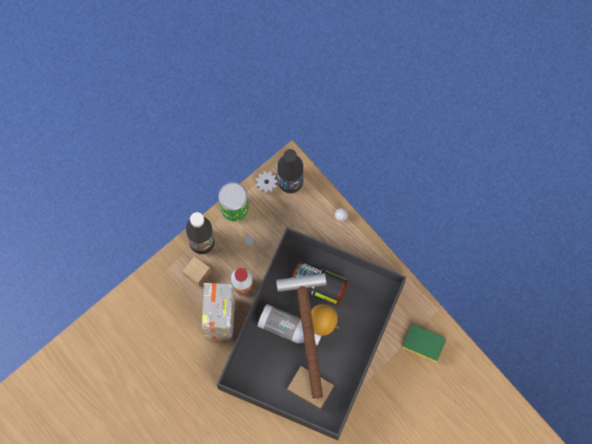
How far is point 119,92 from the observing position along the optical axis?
5736 mm

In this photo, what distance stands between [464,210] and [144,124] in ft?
3.101

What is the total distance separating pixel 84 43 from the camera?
577.0 centimetres

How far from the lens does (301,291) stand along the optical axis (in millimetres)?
4500

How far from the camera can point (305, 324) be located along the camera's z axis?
451.2 centimetres

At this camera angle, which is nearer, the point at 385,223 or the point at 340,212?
the point at 340,212

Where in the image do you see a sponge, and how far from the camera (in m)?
(424, 343), 4.598 m

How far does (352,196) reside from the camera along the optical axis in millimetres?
5664

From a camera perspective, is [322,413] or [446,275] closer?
[322,413]

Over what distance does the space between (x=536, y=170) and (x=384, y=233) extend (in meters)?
0.471

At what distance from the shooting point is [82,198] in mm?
5663

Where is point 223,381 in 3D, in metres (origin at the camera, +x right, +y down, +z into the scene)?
(-0.167, 0.367, 4.600)

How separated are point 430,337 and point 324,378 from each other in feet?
0.863

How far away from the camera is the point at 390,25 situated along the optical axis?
578.2 cm

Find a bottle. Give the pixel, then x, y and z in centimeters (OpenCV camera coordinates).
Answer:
(283, 325), at (-2.9, 23.6, 457.5)

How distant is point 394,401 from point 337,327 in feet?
0.710

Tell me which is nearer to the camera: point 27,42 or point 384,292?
point 384,292

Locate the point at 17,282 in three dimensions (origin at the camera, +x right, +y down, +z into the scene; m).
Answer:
(-0.783, 0.170, 5.607)

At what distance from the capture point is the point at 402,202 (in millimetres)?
5660
